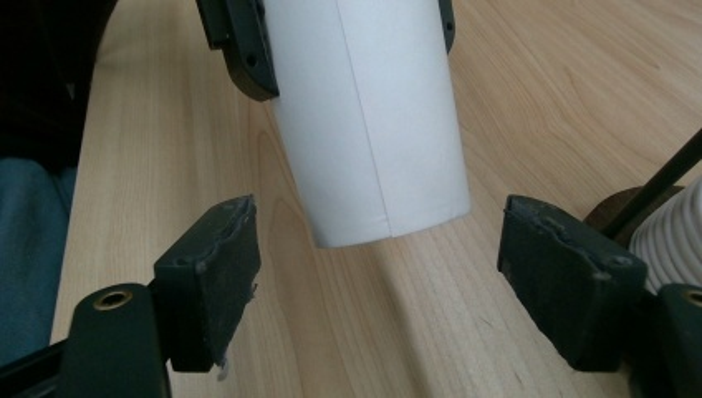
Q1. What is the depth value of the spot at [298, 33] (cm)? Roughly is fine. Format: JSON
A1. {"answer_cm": 10}

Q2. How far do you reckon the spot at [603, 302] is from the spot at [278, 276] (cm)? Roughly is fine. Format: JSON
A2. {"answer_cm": 15}

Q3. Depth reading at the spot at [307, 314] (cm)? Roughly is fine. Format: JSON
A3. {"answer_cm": 18}

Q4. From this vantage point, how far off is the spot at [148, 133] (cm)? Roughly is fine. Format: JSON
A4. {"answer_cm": 26}

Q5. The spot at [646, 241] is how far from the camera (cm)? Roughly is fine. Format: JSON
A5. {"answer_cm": 16}

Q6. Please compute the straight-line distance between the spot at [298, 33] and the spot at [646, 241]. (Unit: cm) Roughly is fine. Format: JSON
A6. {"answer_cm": 17}

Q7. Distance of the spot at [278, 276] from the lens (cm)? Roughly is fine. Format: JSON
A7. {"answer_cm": 19}

